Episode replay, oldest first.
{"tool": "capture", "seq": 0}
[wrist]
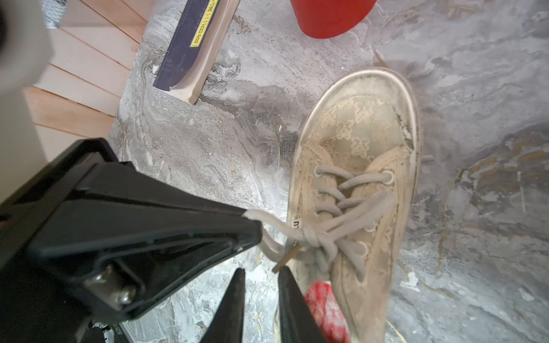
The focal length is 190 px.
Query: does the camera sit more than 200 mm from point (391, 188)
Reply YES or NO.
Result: NO.
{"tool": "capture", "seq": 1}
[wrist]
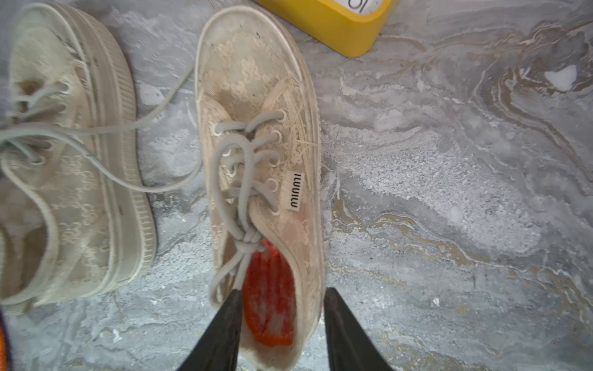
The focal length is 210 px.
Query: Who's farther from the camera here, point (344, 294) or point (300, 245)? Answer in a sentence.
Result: From the camera's viewpoint, the farther of point (344, 294) and point (300, 245) is point (344, 294).
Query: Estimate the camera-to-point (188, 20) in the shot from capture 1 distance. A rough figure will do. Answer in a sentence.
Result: Looking through the camera, point (188, 20) in the shot from capture 1 is about 212 mm away.
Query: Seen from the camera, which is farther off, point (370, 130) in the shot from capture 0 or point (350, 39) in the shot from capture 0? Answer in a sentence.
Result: Comparing how far point (370, 130) in the shot from capture 0 and point (350, 39) in the shot from capture 0 are from the camera, the farther is point (350, 39) in the shot from capture 0.
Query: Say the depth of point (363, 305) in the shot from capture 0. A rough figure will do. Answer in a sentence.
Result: The depth of point (363, 305) in the shot from capture 0 is 102 mm.
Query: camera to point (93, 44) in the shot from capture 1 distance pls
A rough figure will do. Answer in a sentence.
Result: Point (93, 44) in the shot from capture 1 has a depth from the camera of 188 mm.
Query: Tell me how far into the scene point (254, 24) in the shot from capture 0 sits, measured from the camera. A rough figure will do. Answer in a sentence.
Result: Relative to the camera, point (254, 24) in the shot from capture 0 sits at a depth of 284 mm.
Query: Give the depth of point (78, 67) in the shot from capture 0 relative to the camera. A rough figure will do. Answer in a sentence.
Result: The distance between the lens and point (78, 67) in the shot from capture 0 is 417 mm.
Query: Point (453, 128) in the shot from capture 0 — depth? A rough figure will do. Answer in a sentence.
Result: Relative to the camera, point (453, 128) in the shot from capture 0 sits at a depth of 156 mm.
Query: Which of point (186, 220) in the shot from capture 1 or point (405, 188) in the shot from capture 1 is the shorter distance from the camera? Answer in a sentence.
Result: The nearer to the camera, of point (186, 220) in the shot from capture 1 and point (405, 188) in the shot from capture 1, is point (405, 188) in the shot from capture 1.
